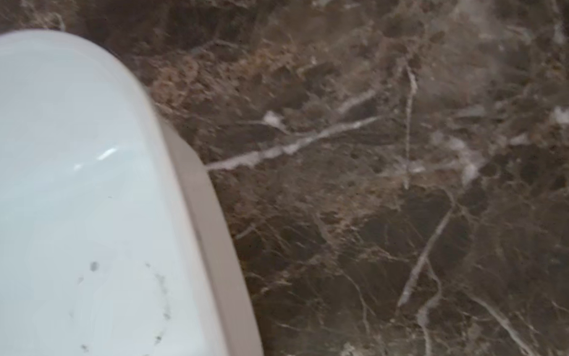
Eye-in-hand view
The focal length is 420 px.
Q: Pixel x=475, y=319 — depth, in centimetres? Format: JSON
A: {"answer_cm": 15.7}
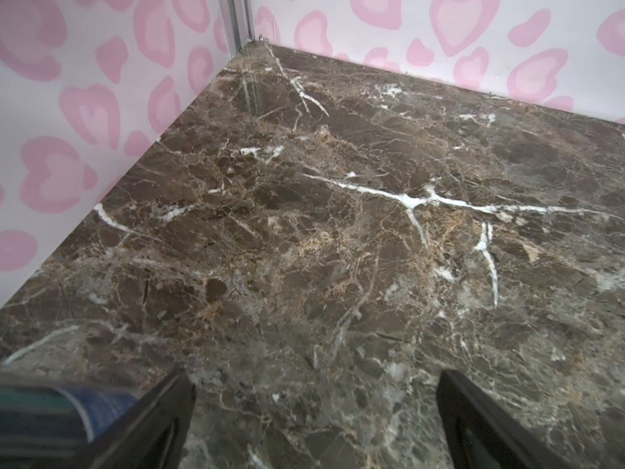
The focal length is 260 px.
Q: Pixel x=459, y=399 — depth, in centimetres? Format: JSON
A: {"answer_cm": 8.5}
